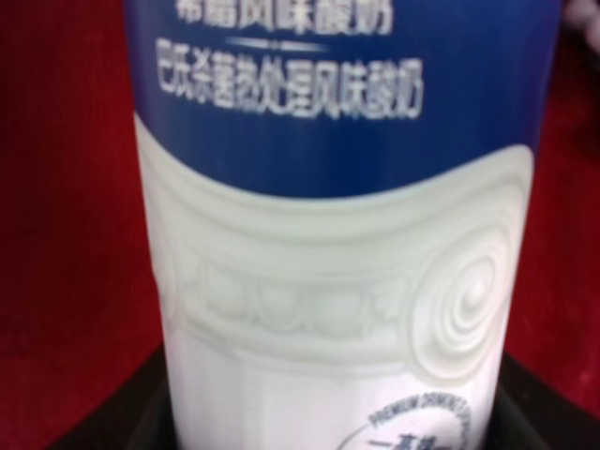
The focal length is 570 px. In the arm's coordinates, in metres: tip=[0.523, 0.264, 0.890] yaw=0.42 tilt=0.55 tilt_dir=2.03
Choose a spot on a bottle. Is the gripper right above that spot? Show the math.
Bottle: pixel (338, 149)
Where the gripper would land: (320, 359)
Offset right in the picture ≈ 0.002 m
Offset up in the picture ≈ 0.027 m
Picture right, in the arm's axes = (cos(yaw), sin(yaw)) = (cos(0.42), sin(0.42)) = (0.913, 0.408)
Picture up, in the arm's axes = (-sin(yaw), cos(yaw)) = (-0.408, 0.913)
Move = offset right × picture right + offset up × picture up = 0.002 × (0.913, 0.408) + 0.027 × (-0.408, 0.913) = (-0.009, 0.025) m
New position = tip + move = (0.523, 0.264) + (-0.009, 0.025) = (0.514, 0.289) m
Distance to move = √((-0.009)² + 0.025²) = 0.027 m
Lined up (within 0.02 m)? 0.027 ≥ 0.02, so no
